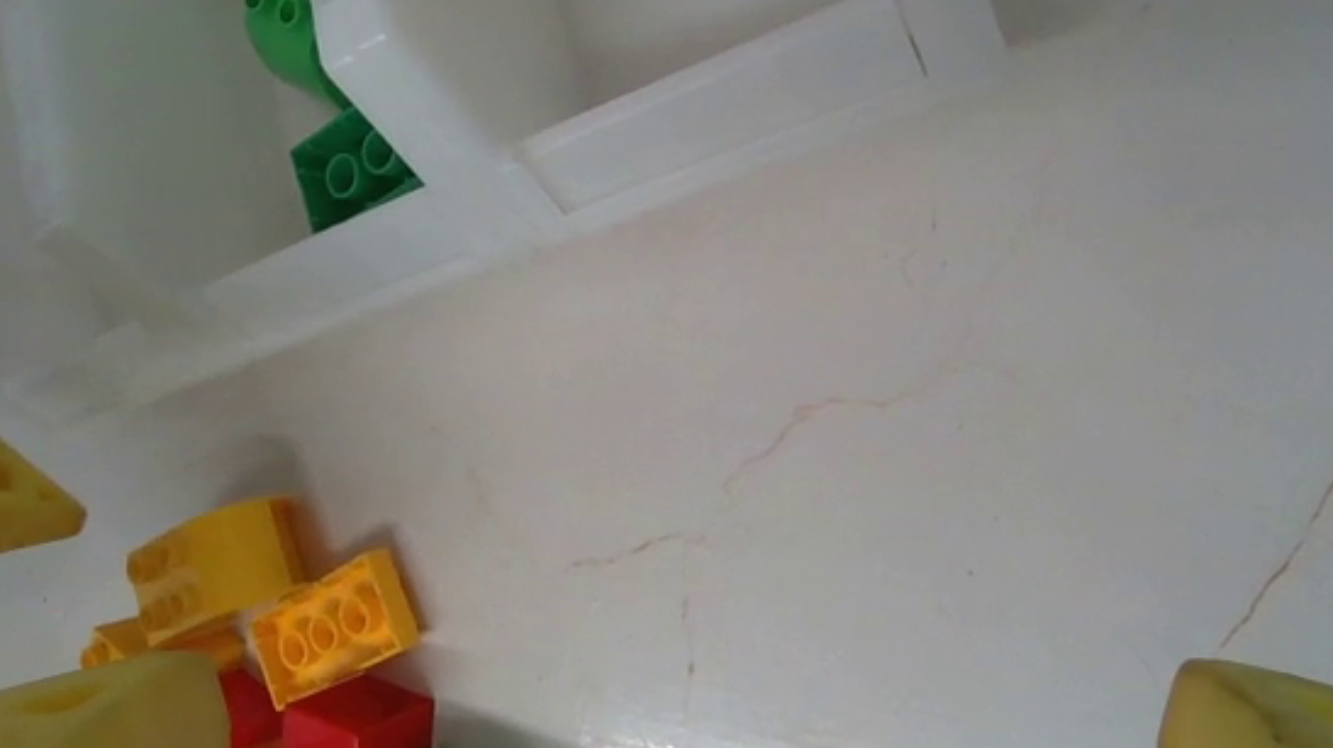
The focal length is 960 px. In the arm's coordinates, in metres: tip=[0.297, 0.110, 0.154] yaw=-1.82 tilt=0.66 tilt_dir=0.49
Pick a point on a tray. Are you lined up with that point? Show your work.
Tray: at (710, 98)
Where the gripper would land if it went straight down: (979, 513)
Gap right in the picture ≈ -0.048 m
Gap up in the picture ≈ 0.090 m
Picture right, in the arm's axes = (cos(yaw), sin(yaw)) = (cos(-1.82), sin(-1.82)) = (-0.247, -0.969)
Picture up, in the arm's axes = (-sin(yaw), cos(yaw)) = (0.969, -0.247)
Move = gap right × picture right + gap up × picture up = -0.048 × (-0.247, -0.969) + 0.090 × (0.969, -0.247) = (0.099, 0.024) m
New position = tip + move = (0.297, 0.110) + (0.099, 0.024) = (0.396, 0.134) m
Length of the move = √(0.099² + 0.024²) = 0.102 m
Lined up (within 0.02 m)? 0.102 ≥ 0.02, so no
